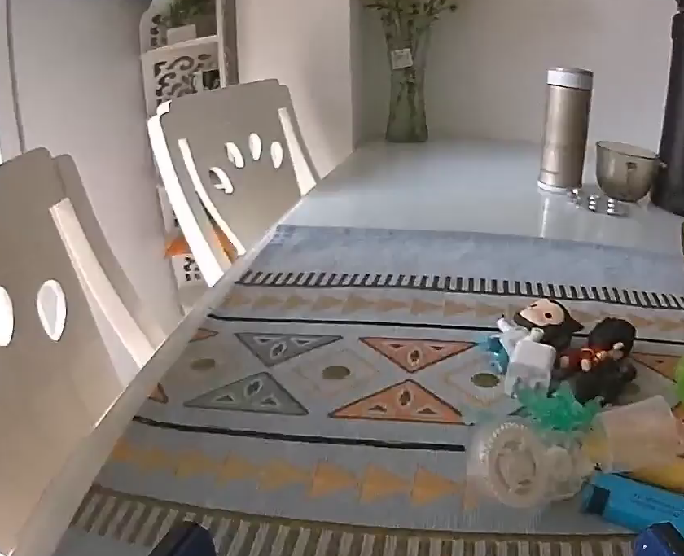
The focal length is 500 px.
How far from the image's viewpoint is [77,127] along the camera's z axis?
94.0 cm

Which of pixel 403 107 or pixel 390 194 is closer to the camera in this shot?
pixel 390 194

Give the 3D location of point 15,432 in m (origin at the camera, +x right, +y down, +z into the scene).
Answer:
(-0.275, 0.107, 0.335)

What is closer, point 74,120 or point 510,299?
point 510,299

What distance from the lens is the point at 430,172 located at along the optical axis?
798 millimetres

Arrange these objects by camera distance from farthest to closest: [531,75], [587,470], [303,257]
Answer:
[531,75], [303,257], [587,470]

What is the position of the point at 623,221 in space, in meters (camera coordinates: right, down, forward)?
(0.368, -0.091, 0.594)

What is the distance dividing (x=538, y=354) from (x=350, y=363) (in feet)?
0.408

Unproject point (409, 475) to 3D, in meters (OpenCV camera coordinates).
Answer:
(0.034, 0.101, 0.240)

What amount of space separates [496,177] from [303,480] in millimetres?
643

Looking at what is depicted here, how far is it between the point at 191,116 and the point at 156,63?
0.537 metres

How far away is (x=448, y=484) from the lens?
233mm

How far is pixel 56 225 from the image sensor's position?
0.417m

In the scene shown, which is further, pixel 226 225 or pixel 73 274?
pixel 226 225

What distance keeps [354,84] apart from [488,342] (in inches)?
30.47

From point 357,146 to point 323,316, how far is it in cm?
70.1

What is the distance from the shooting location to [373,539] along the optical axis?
0.677ft

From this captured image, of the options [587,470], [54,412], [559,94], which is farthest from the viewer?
[559,94]

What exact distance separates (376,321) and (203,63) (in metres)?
0.965

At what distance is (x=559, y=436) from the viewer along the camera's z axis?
9.15 inches

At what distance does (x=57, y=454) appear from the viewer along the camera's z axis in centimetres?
36.9

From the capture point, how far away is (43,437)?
14.19 inches

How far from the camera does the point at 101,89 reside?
3.231 ft
